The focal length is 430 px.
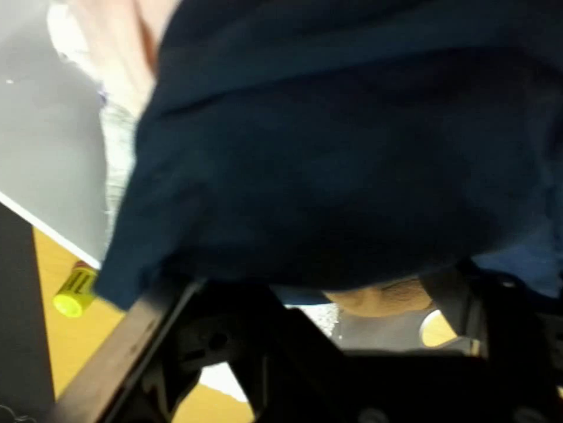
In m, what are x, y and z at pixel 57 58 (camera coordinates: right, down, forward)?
(-0.185, -0.126, 0.353)

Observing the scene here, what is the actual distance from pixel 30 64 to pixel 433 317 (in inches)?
14.50

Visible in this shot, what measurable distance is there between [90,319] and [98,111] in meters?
0.345

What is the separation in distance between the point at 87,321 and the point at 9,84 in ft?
1.248

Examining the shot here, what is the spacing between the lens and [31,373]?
2162mm

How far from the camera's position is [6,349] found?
82.34 inches

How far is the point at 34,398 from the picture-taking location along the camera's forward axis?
7.514 ft

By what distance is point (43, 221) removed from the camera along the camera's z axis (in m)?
0.292

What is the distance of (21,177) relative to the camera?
30.0 centimetres

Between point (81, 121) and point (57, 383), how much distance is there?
539 millimetres

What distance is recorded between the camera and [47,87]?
348 mm

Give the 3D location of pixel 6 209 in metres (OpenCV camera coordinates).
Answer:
(-1.019, -0.007, 1.579)

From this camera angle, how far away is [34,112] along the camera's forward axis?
1.092 feet

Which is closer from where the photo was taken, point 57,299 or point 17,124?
point 17,124

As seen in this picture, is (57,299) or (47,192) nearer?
(47,192)

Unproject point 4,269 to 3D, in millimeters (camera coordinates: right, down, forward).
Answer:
(-1145, 239, 1761)

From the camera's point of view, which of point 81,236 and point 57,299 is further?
point 57,299

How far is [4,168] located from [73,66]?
0.121 m

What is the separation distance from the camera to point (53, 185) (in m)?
0.313

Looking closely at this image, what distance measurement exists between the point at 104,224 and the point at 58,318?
1.232ft

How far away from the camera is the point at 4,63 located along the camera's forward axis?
1.028ft
